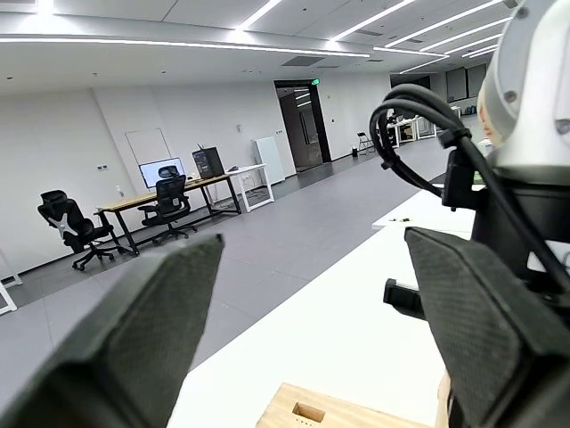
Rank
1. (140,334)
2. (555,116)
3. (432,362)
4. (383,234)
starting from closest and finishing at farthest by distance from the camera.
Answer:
(140,334) < (555,116) < (432,362) < (383,234)

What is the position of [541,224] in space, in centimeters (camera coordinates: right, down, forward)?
(11.0, -0.2, 12.2)

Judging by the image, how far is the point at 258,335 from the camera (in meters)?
0.442

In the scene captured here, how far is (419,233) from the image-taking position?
89mm

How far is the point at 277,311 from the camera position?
1.601ft

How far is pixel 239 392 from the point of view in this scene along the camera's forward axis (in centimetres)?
35.2

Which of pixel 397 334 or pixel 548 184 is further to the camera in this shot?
pixel 397 334

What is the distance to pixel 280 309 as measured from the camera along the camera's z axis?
49.1 cm

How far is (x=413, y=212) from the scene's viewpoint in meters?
0.771

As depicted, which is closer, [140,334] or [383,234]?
[140,334]

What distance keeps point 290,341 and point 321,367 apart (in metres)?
0.072

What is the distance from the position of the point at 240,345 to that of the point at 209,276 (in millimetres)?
386

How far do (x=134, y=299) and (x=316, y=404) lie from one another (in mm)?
272

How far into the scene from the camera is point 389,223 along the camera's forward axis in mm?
748

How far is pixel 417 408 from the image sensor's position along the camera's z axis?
28.7 cm

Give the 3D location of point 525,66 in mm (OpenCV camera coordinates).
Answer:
(112, -80, 132)

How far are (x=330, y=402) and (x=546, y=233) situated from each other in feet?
0.780
